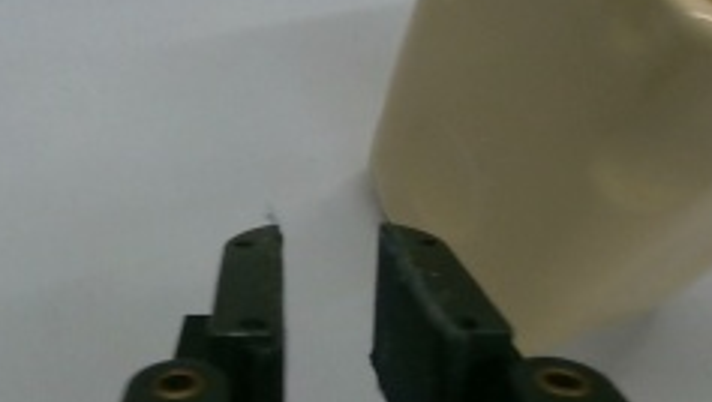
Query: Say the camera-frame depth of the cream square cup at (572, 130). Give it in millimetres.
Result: 146 millimetres
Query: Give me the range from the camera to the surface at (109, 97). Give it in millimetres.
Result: 227 millimetres
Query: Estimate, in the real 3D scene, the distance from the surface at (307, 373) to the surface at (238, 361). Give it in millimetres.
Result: 105 millimetres
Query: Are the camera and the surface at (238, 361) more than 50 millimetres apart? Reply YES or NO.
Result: YES
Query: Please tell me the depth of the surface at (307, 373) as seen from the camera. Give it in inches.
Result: 7.0 inches
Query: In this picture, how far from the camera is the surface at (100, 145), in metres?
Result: 0.213 metres
